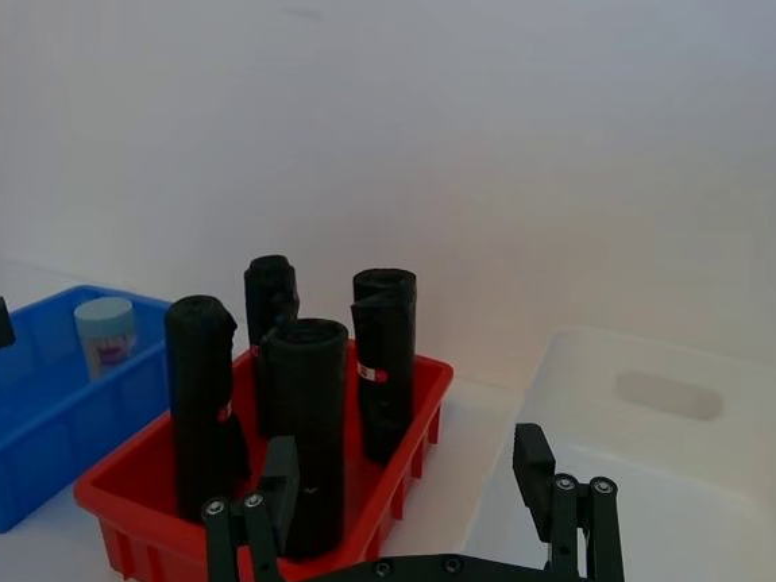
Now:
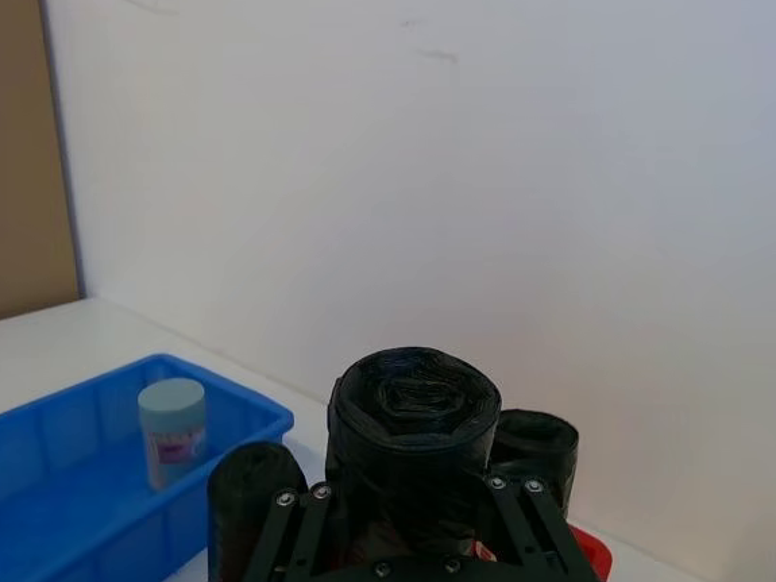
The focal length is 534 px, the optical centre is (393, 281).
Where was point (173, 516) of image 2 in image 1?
[124, 390]
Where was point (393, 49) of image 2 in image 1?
[264, 10]
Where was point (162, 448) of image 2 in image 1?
[101, 351]
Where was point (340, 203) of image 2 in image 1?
[231, 143]
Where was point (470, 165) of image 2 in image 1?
[334, 104]
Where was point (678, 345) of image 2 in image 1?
[491, 226]
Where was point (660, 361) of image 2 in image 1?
[481, 240]
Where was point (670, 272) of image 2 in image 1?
[481, 174]
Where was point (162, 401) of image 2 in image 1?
[97, 313]
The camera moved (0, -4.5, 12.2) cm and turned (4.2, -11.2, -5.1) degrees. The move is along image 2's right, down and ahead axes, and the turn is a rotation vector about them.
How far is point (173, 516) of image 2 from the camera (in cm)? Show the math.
Same point in image 1: (124, 390)
Lens distortion: small
Without the rotation = (124, 390) rotated by (-4.2, 11.2, 5.1) degrees = (232, 403)
Parallax in y = 403 - 516 = -113 px
Pixels from centre = 403 - 281 = 122 px
Depth = (focal length · move down - pixels from centre · move ahead) / parallax = (534 · (-4.5) - 122 · 12.2) / (-113) = (-2403 - 1488.4) / (-113) = -3891.4 / (-113) = 34.4 cm
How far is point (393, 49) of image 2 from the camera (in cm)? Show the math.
Same point in image 1: (264, 10)
Lens distortion: small
Without the rotation = (264, 10) rotated by (-4.2, 11.2, 5.1) degrees = (394, 58)
Parallax in y = 58 - 49 = 9 px, too small to triangulate
Estimated depth ≈ 41.8 cm
